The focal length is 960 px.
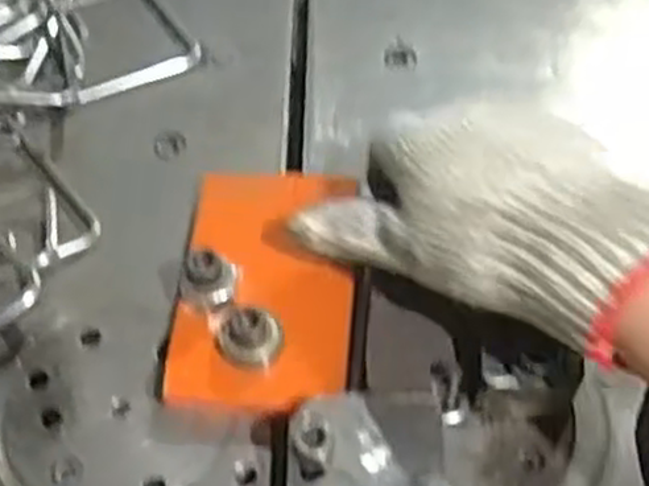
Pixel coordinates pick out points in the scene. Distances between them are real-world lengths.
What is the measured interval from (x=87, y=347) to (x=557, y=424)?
0.204m

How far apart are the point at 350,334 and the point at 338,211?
0.053m

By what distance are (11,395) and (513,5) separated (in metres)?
0.355

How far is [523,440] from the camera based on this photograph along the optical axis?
1.289ft

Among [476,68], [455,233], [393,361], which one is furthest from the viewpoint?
[476,68]

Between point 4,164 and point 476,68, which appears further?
point 476,68

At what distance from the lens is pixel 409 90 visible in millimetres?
521

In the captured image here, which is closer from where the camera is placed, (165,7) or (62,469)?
(62,469)

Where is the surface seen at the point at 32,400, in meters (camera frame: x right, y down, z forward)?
(-0.127, 0.068, 0.407)

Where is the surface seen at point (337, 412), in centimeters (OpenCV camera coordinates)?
(0.5, 6.5, 36.7)

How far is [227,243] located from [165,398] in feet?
0.263

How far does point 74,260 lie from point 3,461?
0.343 feet

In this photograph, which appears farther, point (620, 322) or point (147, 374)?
point (147, 374)

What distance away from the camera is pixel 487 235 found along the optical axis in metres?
0.347

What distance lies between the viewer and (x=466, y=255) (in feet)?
1.159

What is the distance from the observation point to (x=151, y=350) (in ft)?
1.381

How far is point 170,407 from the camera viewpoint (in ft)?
1.316

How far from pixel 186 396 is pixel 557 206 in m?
0.170

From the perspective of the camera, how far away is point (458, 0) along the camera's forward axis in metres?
0.573

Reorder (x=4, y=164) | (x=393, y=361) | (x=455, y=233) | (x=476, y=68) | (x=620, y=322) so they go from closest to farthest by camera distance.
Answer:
(x=620, y=322) → (x=455, y=233) → (x=393, y=361) → (x=4, y=164) → (x=476, y=68)

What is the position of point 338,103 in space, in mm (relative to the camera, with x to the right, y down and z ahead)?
(7, -73, 512)

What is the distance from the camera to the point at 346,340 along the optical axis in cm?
41.2

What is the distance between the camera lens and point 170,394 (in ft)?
1.319
